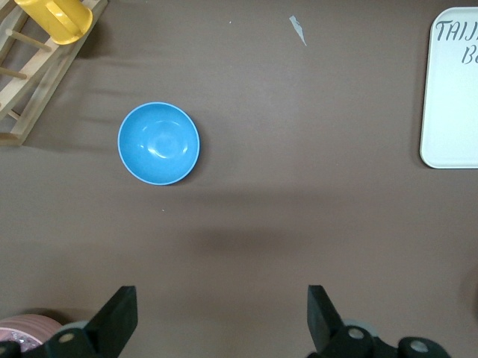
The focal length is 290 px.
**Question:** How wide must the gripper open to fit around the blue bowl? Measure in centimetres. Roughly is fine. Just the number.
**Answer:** 13

